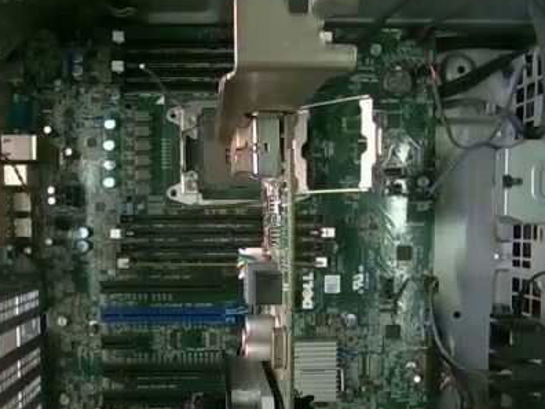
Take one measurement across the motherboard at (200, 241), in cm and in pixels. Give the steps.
Actual size ~ 30.0 cm
Edge pixels: (15, 244), (430, 238)
Apparent size = sqrt((430 - 15)**2 + (244 - 238)**2) = 415 px
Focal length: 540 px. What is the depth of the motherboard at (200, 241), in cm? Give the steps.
Depth = focal length * actual size / apparent size = 540 * 30.0 / 415 = 39.0 cm
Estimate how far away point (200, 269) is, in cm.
39.4
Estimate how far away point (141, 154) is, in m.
0.388
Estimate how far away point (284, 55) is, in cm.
10.8
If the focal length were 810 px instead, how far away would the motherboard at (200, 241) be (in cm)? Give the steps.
Depth = focal length * actual size / apparent size = 810 * 30.0 / 415 = 58.6 cm
